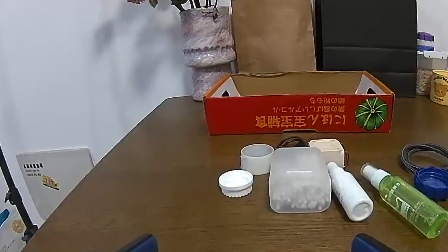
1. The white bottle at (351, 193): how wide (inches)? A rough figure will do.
Just about 1 inch.
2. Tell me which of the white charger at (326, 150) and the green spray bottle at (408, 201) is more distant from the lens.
Farther: the white charger
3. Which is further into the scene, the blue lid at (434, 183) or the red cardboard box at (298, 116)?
The red cardboard box lies farther out.
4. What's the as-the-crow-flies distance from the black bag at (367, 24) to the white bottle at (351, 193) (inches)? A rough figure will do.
Approximately 22 inches.
